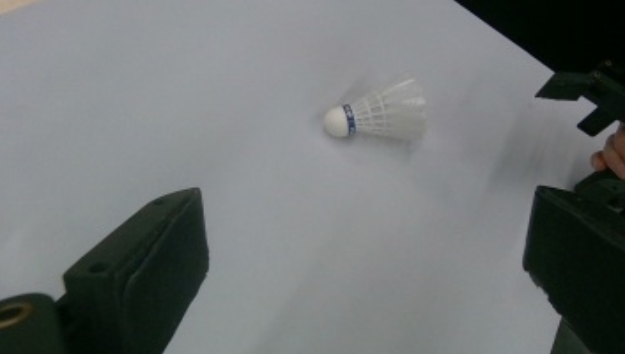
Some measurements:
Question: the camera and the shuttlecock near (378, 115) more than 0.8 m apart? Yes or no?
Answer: no

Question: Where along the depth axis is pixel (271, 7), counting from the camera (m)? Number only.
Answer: 0.387

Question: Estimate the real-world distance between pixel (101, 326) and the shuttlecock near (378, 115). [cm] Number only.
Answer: 28.0

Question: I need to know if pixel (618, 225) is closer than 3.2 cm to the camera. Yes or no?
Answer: no

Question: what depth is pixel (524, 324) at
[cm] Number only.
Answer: 29.9

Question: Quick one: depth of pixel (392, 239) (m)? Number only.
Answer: 0.304

